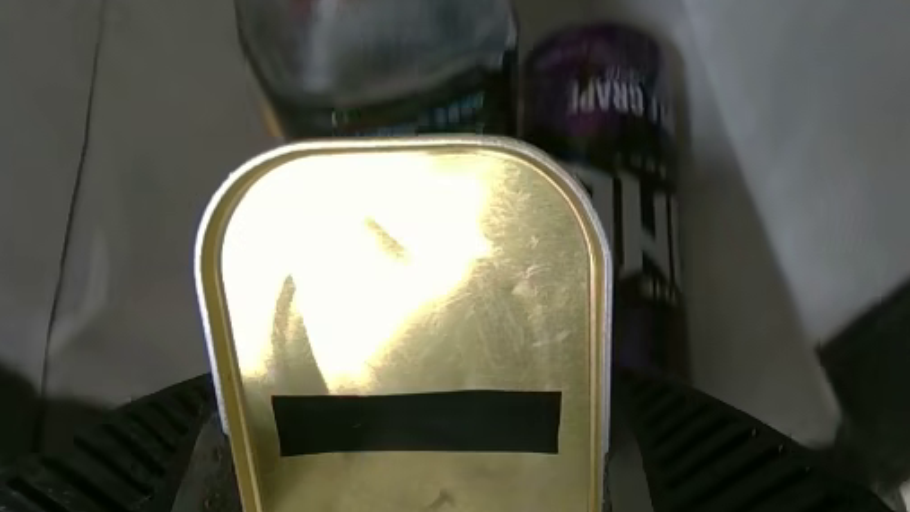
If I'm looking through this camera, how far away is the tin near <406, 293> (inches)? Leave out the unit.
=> 4
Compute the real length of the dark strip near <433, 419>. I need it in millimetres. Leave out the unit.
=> 39
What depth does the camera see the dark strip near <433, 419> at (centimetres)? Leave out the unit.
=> 10
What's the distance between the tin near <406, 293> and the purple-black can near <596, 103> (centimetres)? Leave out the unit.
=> 16
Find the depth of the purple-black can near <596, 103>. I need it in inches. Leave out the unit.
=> 9
